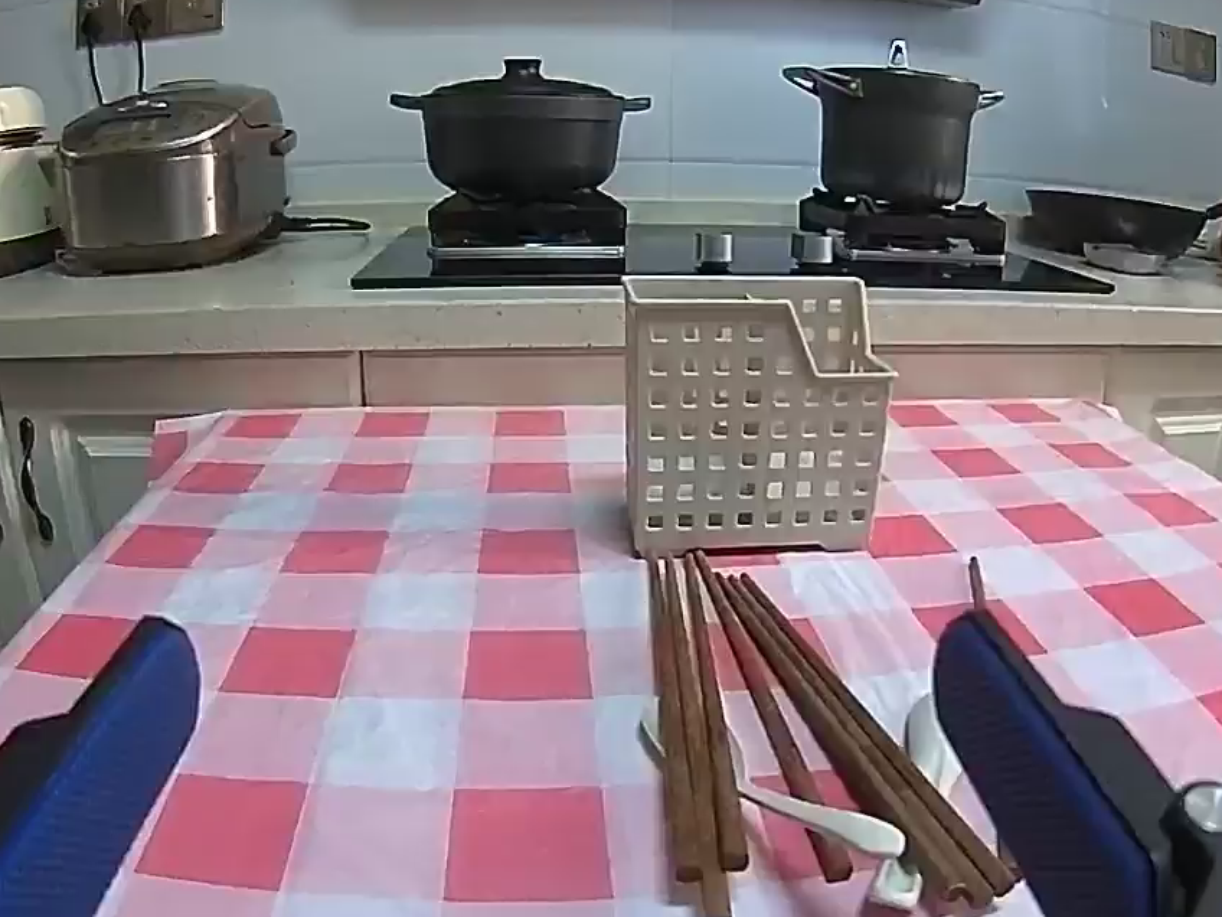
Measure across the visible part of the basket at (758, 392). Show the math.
True size ≈ 14.4 cm
Edge pixels: (627, 417), (887, 413)
Size in pixels = √((887 - 627)² + (417 - 413)²) = 260 px
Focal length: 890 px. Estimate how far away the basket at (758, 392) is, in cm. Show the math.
Depth = focal length · true size / size in pixels = 890 · 14.4 / 260 = 49.3 cm
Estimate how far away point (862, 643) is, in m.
0.400
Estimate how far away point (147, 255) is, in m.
0.913
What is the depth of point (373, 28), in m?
1.216
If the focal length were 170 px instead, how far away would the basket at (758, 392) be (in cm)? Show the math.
Depth = focal length · true size / size in pixels = 170 · 14.4 / 260 = 9.4 cm
